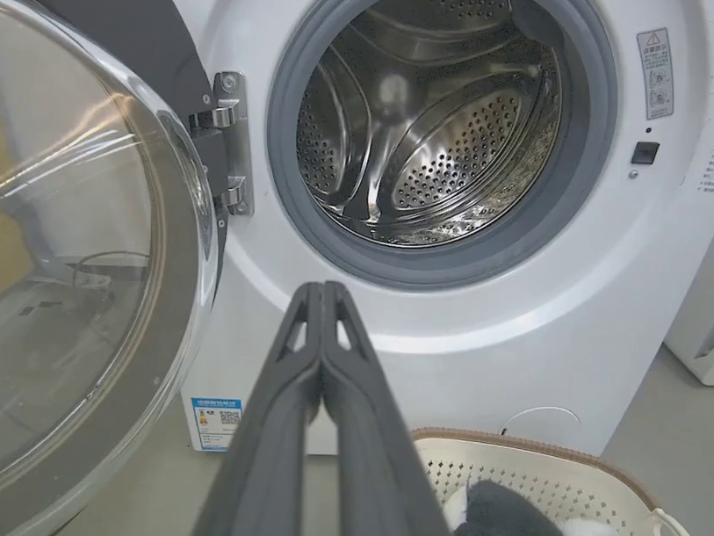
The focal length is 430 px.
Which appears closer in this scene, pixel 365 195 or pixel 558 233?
pixel 558 233

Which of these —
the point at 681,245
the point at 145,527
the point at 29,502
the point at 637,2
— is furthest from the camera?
the point at 145,527

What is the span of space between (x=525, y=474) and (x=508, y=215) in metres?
0.318

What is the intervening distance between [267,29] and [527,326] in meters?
0.425

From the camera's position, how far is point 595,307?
19.86 inches

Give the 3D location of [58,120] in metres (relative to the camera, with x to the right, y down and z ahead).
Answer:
(-0.153, -0.075, 0.206)

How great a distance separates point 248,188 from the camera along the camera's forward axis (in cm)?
43.8

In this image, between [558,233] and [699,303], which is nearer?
[558,233]

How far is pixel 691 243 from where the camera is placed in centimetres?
46.5

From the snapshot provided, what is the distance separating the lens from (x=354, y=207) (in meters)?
0.852

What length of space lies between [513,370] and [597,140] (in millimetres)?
285

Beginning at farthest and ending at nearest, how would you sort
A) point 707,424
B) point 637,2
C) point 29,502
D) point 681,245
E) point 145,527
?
point 707,424
point 145,527
point 681,245
point 637,2
point 29,502

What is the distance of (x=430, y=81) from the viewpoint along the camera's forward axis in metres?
0.749

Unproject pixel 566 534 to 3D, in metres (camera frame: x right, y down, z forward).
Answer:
(0.231, 0.296, 0.475)

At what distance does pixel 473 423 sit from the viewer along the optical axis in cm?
59.5

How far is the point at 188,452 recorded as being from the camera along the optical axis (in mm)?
654

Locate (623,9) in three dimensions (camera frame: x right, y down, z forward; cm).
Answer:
(23.0, -22.4, 37.2)

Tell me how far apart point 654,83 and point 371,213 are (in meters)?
0.525

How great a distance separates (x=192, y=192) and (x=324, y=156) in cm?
58.2

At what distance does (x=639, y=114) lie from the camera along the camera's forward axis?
16.40 inches

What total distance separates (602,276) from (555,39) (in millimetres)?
257

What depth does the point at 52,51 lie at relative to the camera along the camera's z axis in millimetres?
187

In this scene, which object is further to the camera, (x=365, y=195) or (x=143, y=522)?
(x=365, y=195)
